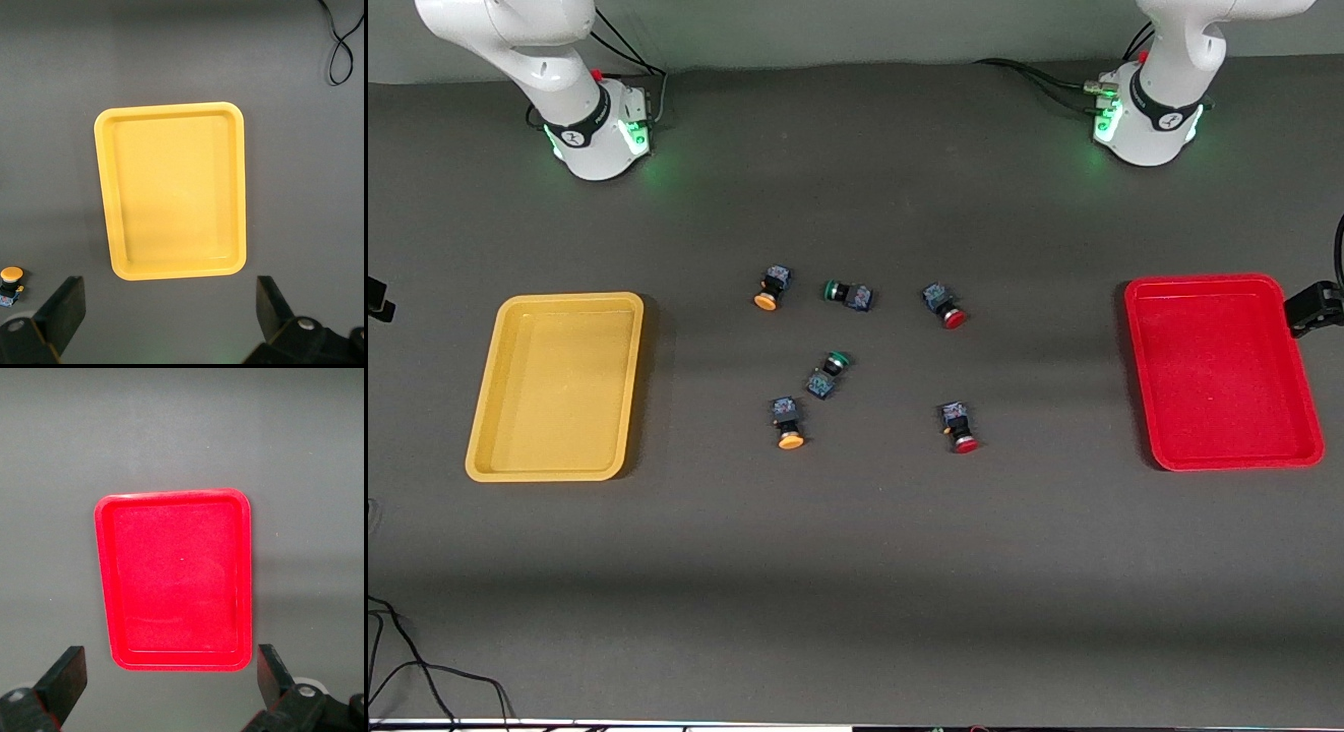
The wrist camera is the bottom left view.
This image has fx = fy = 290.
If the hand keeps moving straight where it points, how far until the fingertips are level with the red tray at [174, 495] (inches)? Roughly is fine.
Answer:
Roughly 13 in ahead of the tips.
